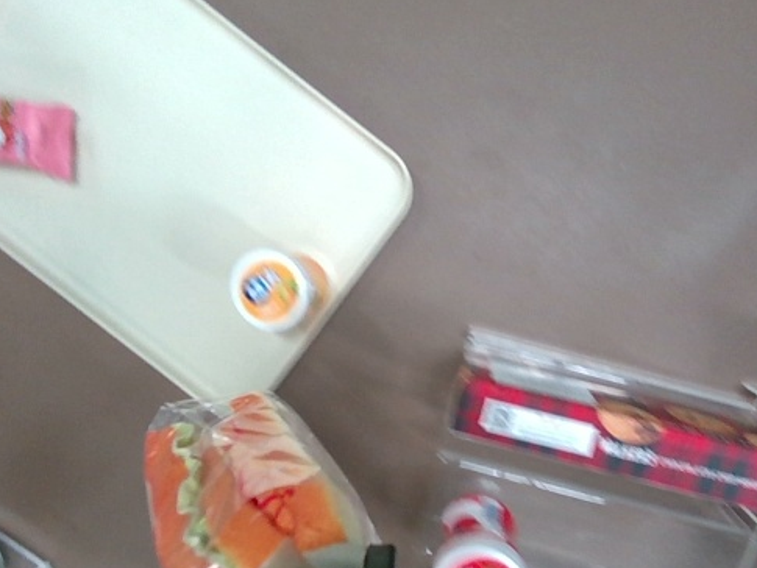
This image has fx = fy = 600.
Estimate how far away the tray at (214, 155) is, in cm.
50.9
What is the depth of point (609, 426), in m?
0.389
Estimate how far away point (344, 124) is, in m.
0.479
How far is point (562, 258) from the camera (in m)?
0.482
